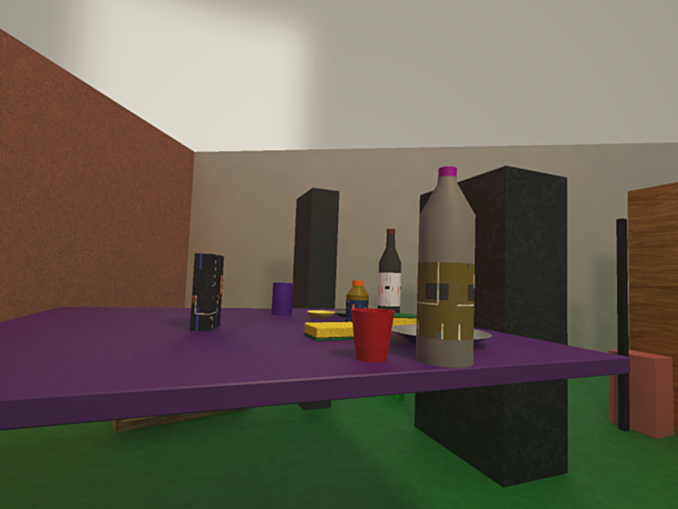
Question: Can you measure the spot at pixel (x=270, y=495) to the bottle at (x=390, y=276) in inches? Leave out the unit.
Answer: 41.1

Question: Can you measure the sponge at (x=329, y=331) to the box at (x=207, y=292) in inches? Leave out the unit.
Answer: 11.2

Question: Can you measure the spot at pixel (x=397, y=328) to the spot at pixel (x=462, y=269) in inches? Leave out the unit.
Answer: 11.7

Question: Can you measure the spot at pixel (x=449, y=304) to the spot at pixel (x=205, y=328) in inches? Leave out the unit.
Answer: 20.7

Question: Can you measure the spot at pixel (x=673, y=489) to the spot at pixel (x=354, y=334) in inches? Leave out the unit.
Answer: 80.8

